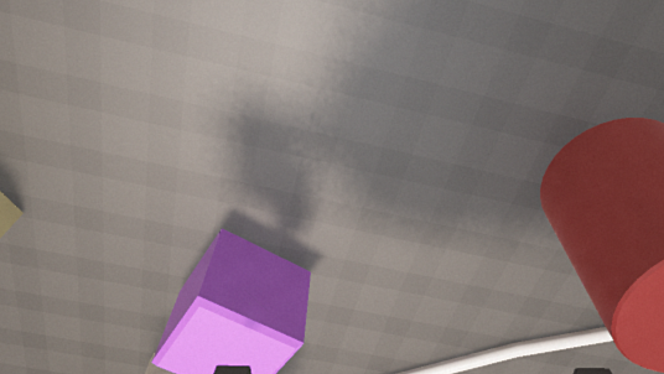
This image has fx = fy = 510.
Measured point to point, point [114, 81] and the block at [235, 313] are 6.3cm apart.
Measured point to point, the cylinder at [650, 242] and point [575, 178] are 2.8cm apart.
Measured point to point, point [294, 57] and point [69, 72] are 5.3cm apart.
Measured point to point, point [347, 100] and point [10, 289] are 12.3cm apart.
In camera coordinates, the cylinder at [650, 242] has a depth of 9.2cm.
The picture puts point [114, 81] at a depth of 12.2cm.
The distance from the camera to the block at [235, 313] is 12.4cm.
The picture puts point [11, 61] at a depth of 12.1cm.
